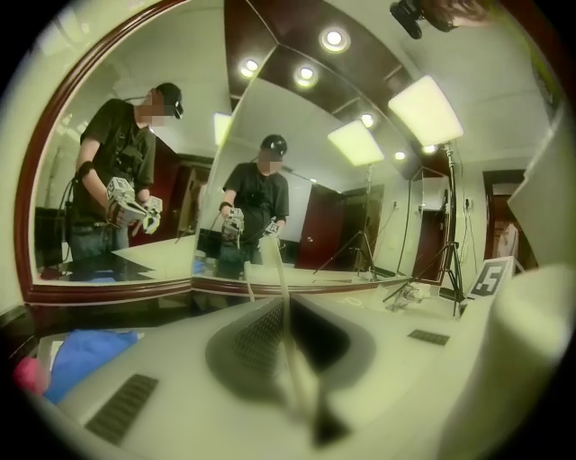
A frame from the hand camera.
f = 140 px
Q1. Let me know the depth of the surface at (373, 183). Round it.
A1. 6 ft.

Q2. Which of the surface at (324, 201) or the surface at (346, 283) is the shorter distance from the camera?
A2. The surface at (346, 283).

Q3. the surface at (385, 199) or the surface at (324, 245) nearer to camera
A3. The surface at (385, 199).

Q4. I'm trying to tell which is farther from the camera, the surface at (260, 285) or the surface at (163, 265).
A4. The surface at (260, 285).

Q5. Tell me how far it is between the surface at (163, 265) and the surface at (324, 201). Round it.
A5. 7 ft.

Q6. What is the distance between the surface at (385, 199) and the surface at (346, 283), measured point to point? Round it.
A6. 5 ft.

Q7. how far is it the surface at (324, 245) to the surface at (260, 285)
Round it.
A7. 6 ft.

